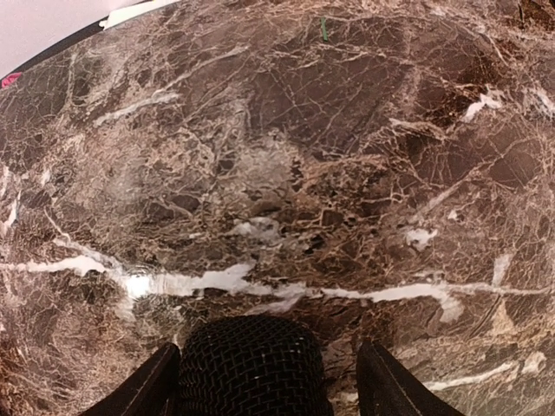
<question>how far apart pixel column 200, row 371 and pixel column 140, row 195
I need it in cm.</question>
<answer>7.7 centimeters</answer>
<question>What's the distance between pixel column 362, row 196 and pixel column 53, row 358 (cm)?</question>
<answer>17.1 centimeters</answer>
<question>If I'm looking through this camera, how far away is pixel column 323, row 226 (cm)?</question>
<answer>10.7 centimeters</answer>
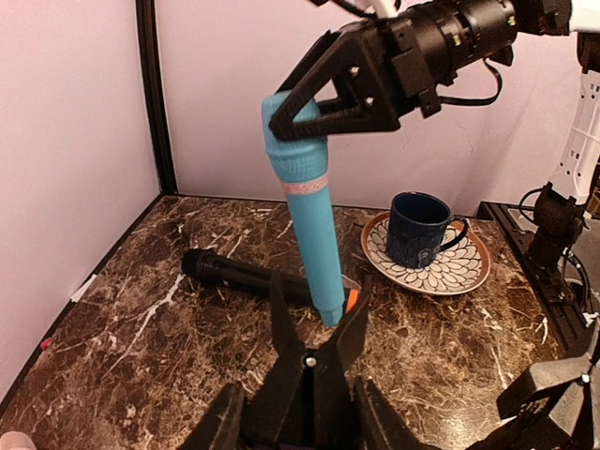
<question>how far apart pixel column 249, row 39 and pixel column 94, row 287
I need it in cm.</question>
<answer>51.0 centimeters</answer>
<question>What's the distance between pixel column 333, row 410 and pixel column 37, row 293 (cm)?</question>
<answer>47.1 centimeters</answer>
<question>If I'm looking through this camera, how far away is pixel column 36, row 131 (cm)?</question>
<answer>33.2 centimeters</answer>
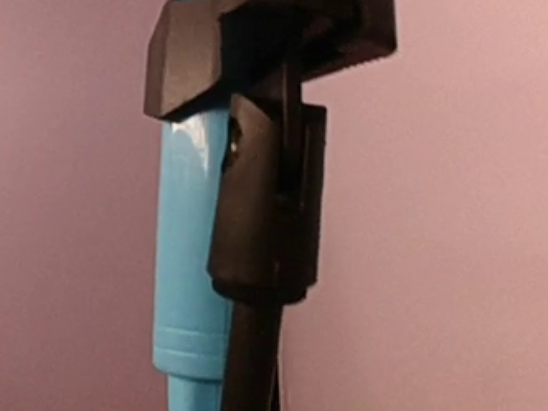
<question>how far apart pixel column 10, row 134 and pixel column 543, row 88
I need it in cm.</question>
<answer>63.3 centimeters</answer>
<question>What's the distance between pixel column 491, row 240 and pixel column 525, row 273 (cm)?</question>
<answer>5.3 centimeters</answer>
<question>If I'm looking through this camera, how far away is pixel column 226, row 238 (cm)?</question>
<answer>11.3 centimeters</answer>
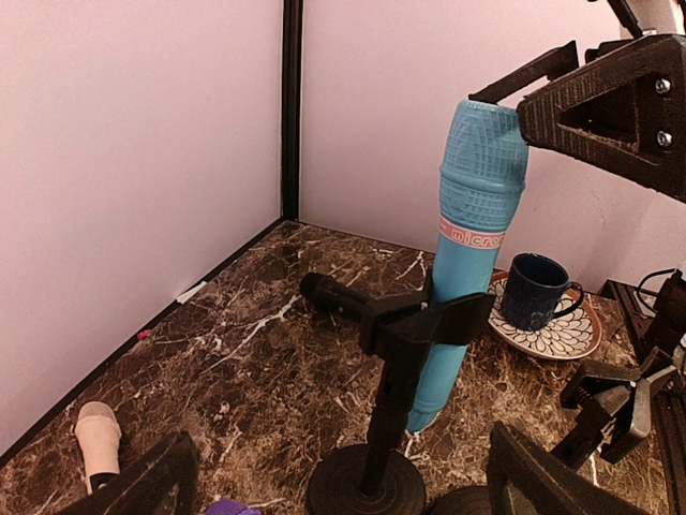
<question>how far apart pixel column 241, row 462 and pixel column 433, row 370
I need it in cm.</question>
<answer>22.3 centimeters</answer>
<question>What's the distance between pixel column 596, row 432 and pixel column 364, row 268 (cm)?</question>
<answer>51.5 centimeters</answer>
<question>If I'm looking through this camera, how far away is pixel column 355, row 354 (cm)?</question>
<answer>45.5 centimeters</answer>
